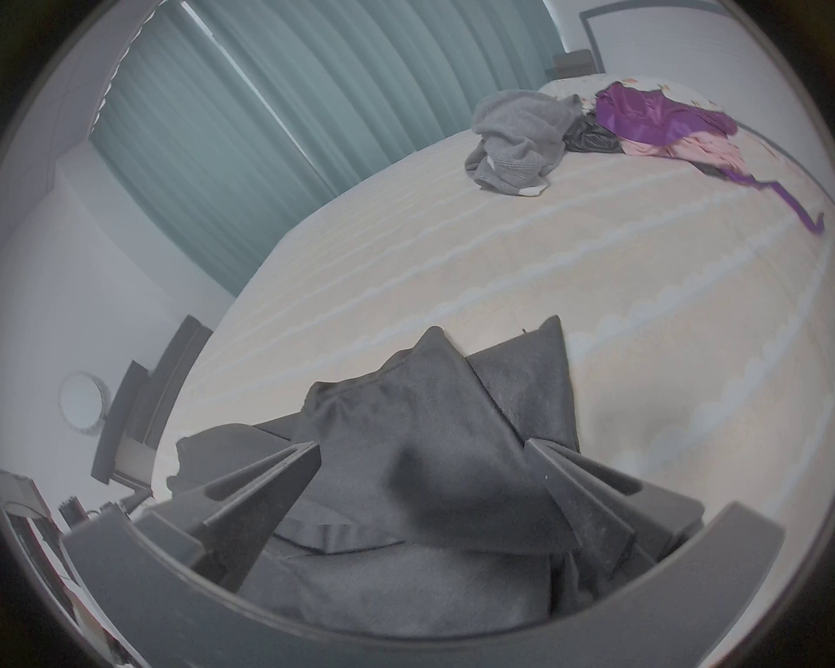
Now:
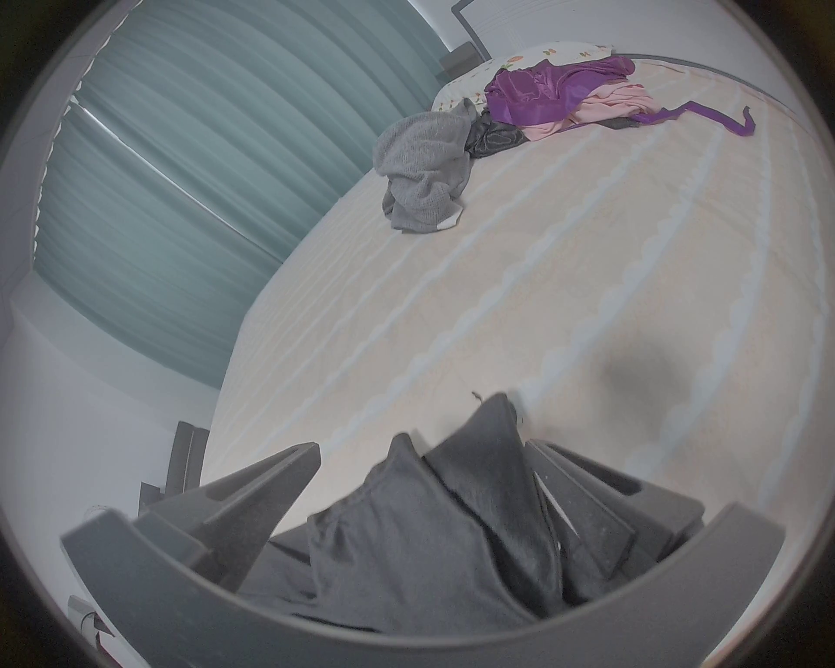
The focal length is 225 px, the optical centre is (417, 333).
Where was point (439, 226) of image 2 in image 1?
[521, 191]
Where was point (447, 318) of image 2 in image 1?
[512, 265]
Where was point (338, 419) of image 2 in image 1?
[366, 329]
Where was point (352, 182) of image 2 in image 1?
[433, 141]
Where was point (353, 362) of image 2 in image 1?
[399, 283]
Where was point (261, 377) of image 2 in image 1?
[290, 285]
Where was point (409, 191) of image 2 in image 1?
[504, 150]
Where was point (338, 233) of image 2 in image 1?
[408, 179]
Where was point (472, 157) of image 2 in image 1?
[567, 148]
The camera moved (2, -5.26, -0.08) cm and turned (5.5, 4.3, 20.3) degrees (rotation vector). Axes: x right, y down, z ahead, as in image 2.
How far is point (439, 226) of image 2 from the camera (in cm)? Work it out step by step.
In image 1: (521, 191)
Lens distortion: too large to triangulate
Depth by eye ≈ 26.3 cm
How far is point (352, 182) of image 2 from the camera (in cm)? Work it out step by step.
In image 1: (433, 141)
Lens distortion: too large to triangulate
Depth by eye ≈ 116.4 cm
